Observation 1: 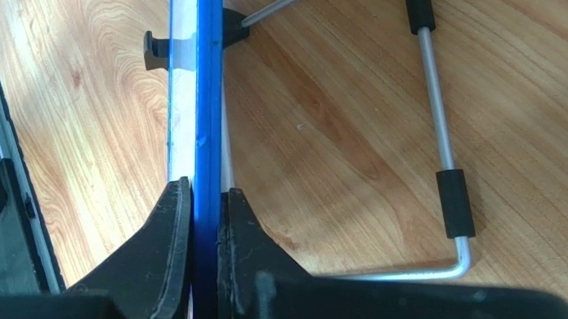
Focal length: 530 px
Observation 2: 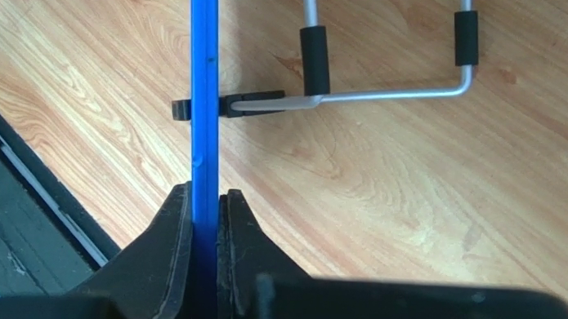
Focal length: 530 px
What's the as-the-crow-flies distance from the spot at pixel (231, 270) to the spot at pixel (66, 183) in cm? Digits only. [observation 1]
38.6
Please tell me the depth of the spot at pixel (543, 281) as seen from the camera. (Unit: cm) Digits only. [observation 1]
20.3
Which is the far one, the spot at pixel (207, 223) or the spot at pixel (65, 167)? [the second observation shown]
spot at pixel (65, 167)
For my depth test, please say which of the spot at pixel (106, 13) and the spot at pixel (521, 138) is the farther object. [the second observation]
spot at pixel (106, 13)
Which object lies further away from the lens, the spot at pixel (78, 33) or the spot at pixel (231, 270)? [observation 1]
spot at pixel (78, 33)
